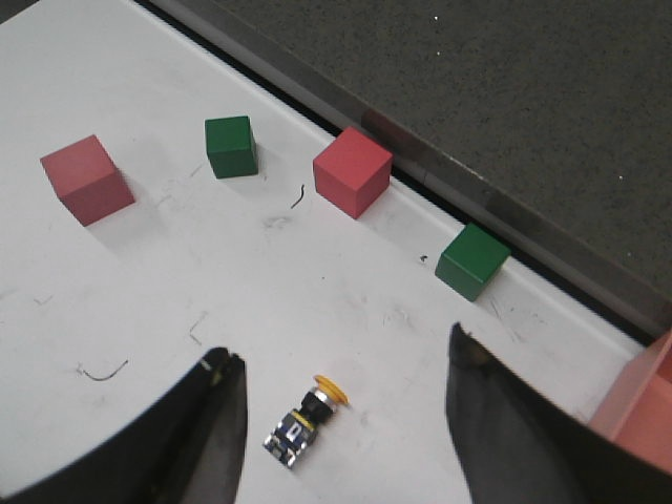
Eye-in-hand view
How far forward until the jaws are level with the pink cube @ (351, 170)?
[a] 825mm
[b] 205mm
[c] 411mm
c
In this picture, how far from the camera is the green cube @ (475, 256)?
[a] 868mm
[b] 485mm
b
The green cube @ (475, 256): left or right of the hand?
[a] left
[b] right
b
Exercise: find the lateral displacement from the fingertips to the pink cube @ (351, 170). Give it in millimeters.
right by 12mm
